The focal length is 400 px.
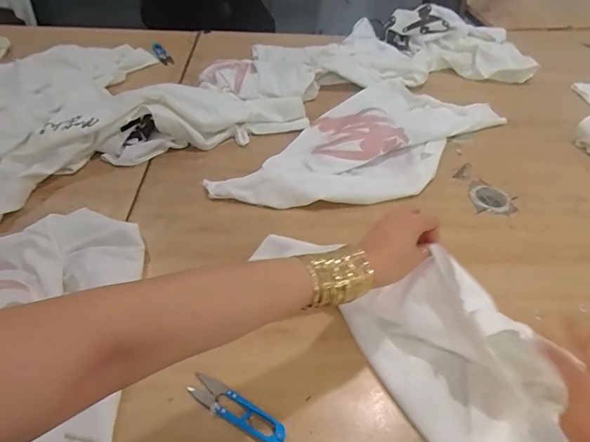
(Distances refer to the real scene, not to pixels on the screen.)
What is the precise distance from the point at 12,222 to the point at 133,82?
1.536ft

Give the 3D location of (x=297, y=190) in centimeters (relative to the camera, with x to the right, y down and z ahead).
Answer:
(0.4, -5.1, 66.3)

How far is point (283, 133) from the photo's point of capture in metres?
0.802

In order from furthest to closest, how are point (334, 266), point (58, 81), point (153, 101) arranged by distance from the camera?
point (58, 81) > point (153, 101) > point (334, 266)

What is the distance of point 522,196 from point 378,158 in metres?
0.257

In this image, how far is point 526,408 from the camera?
42.7cm

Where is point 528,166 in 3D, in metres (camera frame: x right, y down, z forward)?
(0.441, -0.103, 0.756)

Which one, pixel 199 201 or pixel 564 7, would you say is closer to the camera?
pixel 199 201

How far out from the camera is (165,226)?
63.4 cm

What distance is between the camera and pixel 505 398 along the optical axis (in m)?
0.440

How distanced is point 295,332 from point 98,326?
0.976ft

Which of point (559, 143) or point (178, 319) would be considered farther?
point (559, 143)

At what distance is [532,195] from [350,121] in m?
0.357

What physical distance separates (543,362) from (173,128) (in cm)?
67.7

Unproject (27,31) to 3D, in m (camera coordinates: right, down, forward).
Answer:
(-0.802, -0.570, 1.203)

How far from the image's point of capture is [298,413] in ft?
1.428

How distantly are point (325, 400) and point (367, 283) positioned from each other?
154 millimetres

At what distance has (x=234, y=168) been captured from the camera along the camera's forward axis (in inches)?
27.76

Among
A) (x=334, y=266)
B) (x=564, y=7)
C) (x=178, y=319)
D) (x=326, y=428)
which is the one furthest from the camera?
(x=564, y=7)

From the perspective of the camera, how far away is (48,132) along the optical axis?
695 millimetres

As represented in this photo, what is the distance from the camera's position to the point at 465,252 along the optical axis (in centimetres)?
59.8

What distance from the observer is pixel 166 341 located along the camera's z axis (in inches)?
10.48

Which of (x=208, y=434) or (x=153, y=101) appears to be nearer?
(x=208, y=434)
